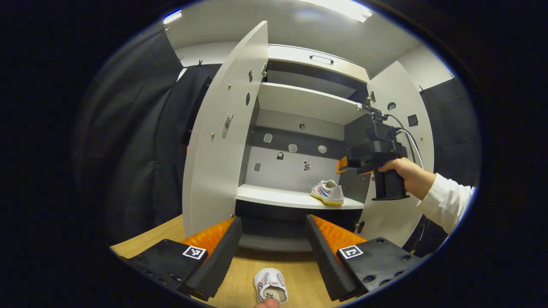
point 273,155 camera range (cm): 68
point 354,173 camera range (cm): 55
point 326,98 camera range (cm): 47
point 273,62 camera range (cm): 49
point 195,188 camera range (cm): 16
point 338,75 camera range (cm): 47
